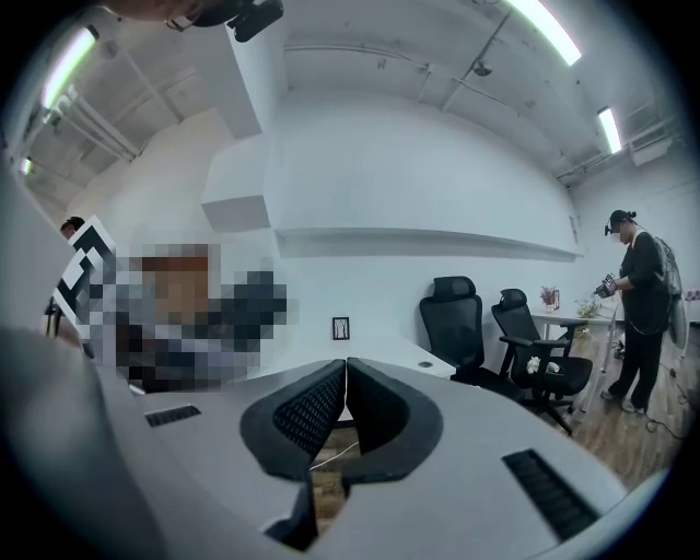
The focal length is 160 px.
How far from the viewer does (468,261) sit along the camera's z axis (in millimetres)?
1235

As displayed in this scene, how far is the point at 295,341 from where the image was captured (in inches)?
39.80

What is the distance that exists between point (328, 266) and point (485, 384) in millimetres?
1289

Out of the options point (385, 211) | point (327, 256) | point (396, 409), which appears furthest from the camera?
point (327, 256)

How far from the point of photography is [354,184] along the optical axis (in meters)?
1.00

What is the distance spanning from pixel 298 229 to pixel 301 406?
39.51 inches

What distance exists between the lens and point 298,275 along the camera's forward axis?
107.6 cm

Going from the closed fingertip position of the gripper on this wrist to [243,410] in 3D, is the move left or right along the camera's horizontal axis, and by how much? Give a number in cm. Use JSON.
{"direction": "left", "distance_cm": 3.4}

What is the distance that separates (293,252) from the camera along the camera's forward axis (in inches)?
42.68

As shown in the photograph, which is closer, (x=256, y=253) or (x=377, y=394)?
(x=377, y=394)

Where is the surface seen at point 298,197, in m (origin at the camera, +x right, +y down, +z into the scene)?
(-0.326, -0.500, 0.957)

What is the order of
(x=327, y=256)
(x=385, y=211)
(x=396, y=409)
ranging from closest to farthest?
(x=396, y=409)
(x=385, y=211)
(x=327, y=256)

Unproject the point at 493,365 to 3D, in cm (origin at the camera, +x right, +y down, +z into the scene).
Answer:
(140.2, 87.0, 118.7)

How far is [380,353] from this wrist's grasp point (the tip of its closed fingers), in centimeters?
78.1

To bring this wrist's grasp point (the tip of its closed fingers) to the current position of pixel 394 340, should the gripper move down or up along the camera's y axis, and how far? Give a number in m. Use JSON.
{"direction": "down", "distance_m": 0.351}

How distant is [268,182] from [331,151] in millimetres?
529

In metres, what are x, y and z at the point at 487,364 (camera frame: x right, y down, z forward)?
(1.296, 0.832, 1.180)

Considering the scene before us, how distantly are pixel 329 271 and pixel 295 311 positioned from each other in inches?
13.67

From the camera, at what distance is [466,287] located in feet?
3.50

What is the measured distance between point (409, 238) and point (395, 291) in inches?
16.19

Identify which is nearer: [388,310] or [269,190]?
[269,190]

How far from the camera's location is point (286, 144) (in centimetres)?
98.1

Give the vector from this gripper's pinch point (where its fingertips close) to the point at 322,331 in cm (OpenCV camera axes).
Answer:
(-17.8, 31.6, 95.6)

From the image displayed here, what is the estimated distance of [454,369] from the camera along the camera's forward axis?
1.795ft

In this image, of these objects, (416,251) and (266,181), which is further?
(416,251)

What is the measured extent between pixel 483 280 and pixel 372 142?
4.876 feet

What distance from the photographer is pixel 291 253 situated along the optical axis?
1.08 metres
